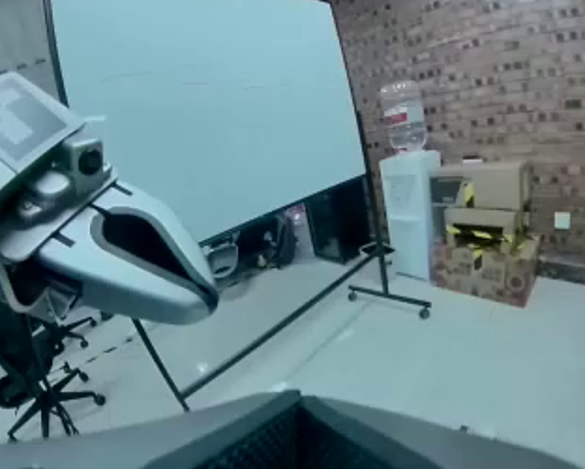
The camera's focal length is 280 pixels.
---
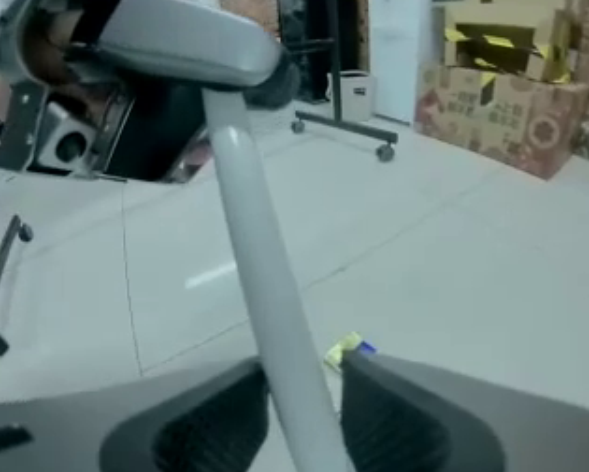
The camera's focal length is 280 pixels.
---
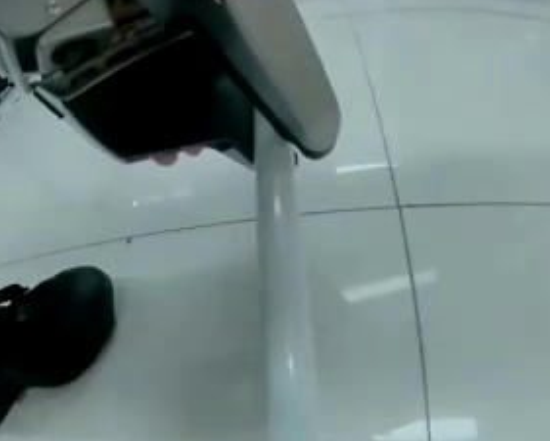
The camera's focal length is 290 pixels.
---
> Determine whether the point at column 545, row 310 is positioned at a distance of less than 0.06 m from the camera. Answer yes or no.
No.
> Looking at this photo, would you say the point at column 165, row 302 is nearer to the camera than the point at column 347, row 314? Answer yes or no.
No.
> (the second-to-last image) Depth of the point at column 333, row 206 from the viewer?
0.72 m.
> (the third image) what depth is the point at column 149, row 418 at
Maybe 0.18 m.
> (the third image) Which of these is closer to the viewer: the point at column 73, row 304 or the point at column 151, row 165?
Closer: the point at column 73, row 304
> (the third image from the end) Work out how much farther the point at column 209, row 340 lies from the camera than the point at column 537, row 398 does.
Just about 0.92 m.
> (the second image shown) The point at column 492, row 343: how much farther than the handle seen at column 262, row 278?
It's 0.28 m deeper.
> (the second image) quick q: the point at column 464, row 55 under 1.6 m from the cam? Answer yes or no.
Yes.
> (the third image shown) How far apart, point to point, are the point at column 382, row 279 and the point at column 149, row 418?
Best guess: 0.20 m.
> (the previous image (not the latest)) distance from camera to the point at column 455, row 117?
It's roughly 0.87 m from the lens.
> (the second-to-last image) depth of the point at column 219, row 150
The depth is 0.10 m.
